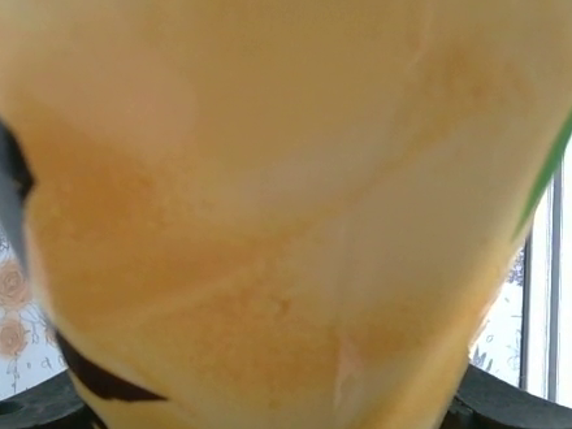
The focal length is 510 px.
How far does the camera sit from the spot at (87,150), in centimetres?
about 5.0 centimetres
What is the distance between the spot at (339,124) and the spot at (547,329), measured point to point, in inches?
about 13.5 inches
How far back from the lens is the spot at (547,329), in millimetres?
about 335 millimetres
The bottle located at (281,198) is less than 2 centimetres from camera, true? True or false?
false
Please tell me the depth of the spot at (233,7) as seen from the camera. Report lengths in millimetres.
about 46 millimetres
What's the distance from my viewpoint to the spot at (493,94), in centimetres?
about 5.0 centimetres
